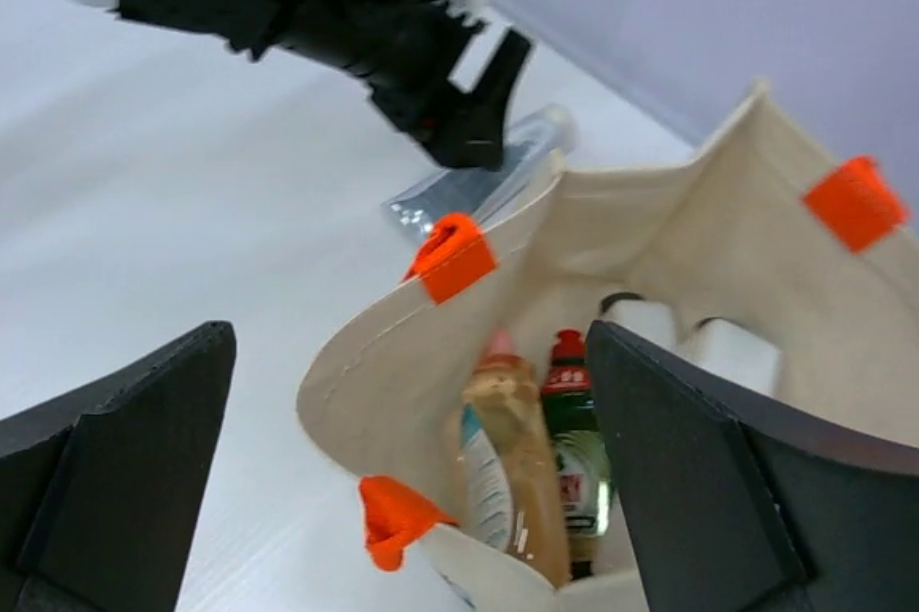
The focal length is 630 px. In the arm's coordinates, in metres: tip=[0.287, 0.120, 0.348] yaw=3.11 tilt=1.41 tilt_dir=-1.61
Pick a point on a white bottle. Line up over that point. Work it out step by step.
White bottle: pixel (721, 348)
Going straight down, the gripper lands at: (391, 532)
Error right in the picture ≈ 0.202 m
Error up in the picture ≈ 0.089 m
Picture right, in the arm's axes = (cos(yaw), sin(yaw)) = (cos(3.11), sin(3.11)) = (-1.000, 0.032)
Picture up, in the arm's axes = (-sin(yaw), cos(yaw)) = (-0.032, -1.000)
Move = error right × picture right + error up × picture up = 0.202 × (-1.000, 0.032) + 0.089 × (-0.032, -1.000) = (-0.205, -0.083) m
Goal = tip + move = (0.287, 0.120) + (-0.205, -0.083) = (0.082, 0.037) m
Length of the move = √((-0.205)² + (-0.083)²) = 0.221 m
Lined up before moving (within 0.02 m)? 0.221 ≥ 0.02, so no
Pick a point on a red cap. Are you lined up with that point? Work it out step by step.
Red cap: pixel (570, 348)
Going straight down, the gripper lands at: (391, 532)
Error right in the picture ≈ 0.134 m
Error up in the picture ≈ 0.124 m
Picture right, in the arm's axes = (cos(yaw), sin(yaw)) = (cos(3.11), sin(3.11)) = (-1.000, 0.032)
Picture up, in the arm's axes = (-sin(yaw), cos(yaw)) = (-0.032, -1.000)
Move = error right × picture right + error up × picture up = 0.134 × (-1.000, 0.032) + 0.124 × (-0.032, -1.000) = (-0.138, -0.120) m
Goal = tip + move = (0.287, 0.120) + (-0.138, -0.120) = (0.149, 0.000) m
Length of the move = √((-0.138)² + (-0.120)²) = 0.183 m
Lined up (within 0.02 m)? 0.183 ≥ 0.02, so no
